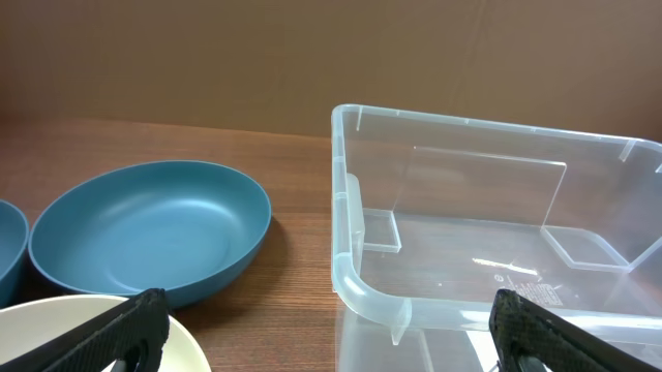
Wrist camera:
fingertip-to-blue bowl at (x=159, y=225) distance = 12.8 inches.
fingertip-to-container at (x=486, y=206) distance = 15.2 inches.
